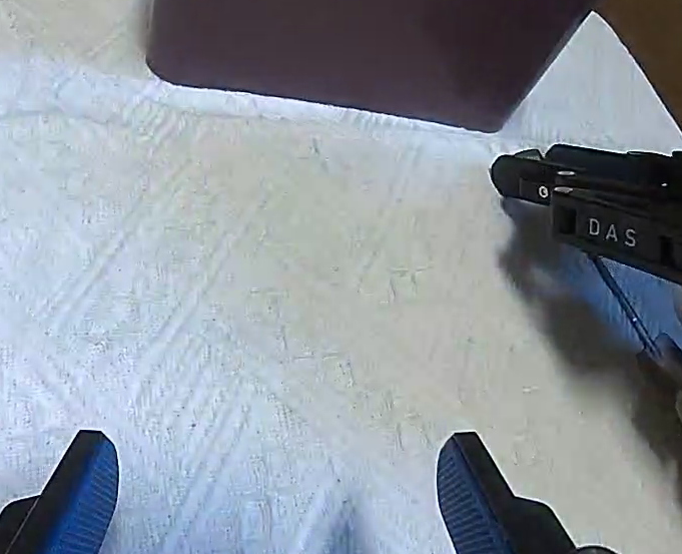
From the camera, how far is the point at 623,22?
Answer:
71.6 centimeters
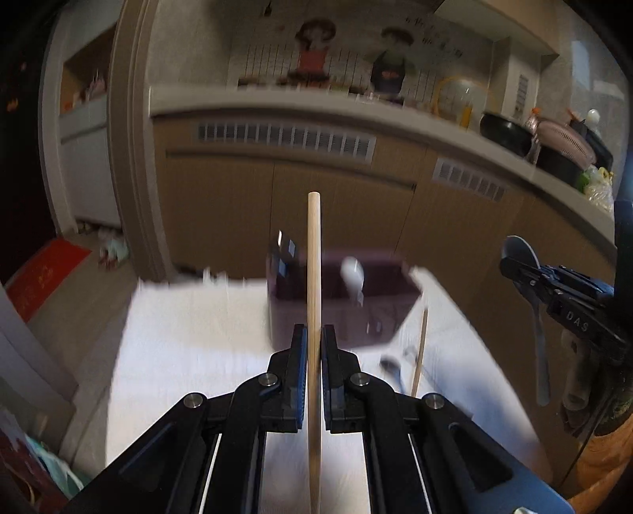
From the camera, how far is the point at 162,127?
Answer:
64.9 centimeters
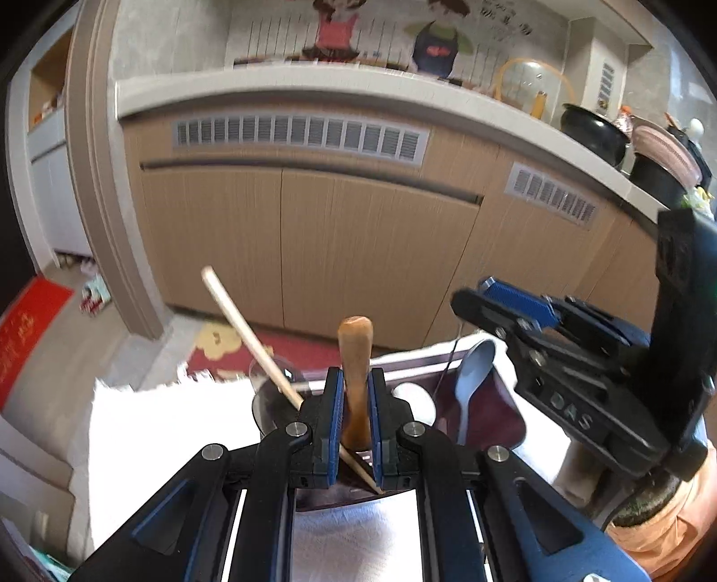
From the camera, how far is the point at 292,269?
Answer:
71.4 centimeters
